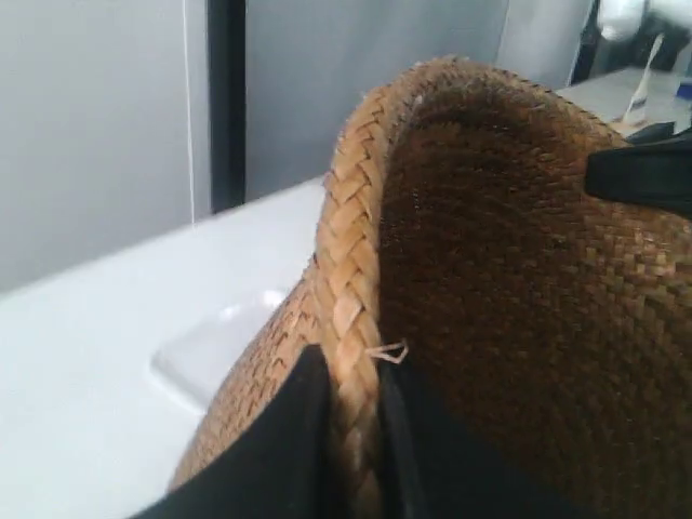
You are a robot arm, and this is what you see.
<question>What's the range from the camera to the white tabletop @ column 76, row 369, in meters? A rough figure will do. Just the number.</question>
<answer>0.54</answer>
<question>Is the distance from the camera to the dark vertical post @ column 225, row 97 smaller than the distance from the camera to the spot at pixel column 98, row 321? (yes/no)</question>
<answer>No</answer>
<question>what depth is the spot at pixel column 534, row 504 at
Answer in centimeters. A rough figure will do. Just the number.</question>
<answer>6</answer>
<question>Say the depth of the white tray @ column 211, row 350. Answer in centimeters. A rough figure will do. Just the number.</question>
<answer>57</answer>
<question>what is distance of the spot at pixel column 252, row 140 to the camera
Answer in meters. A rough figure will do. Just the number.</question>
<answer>1.24</answer>
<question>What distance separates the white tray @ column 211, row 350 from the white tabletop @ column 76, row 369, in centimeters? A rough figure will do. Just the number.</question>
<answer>13</answer>
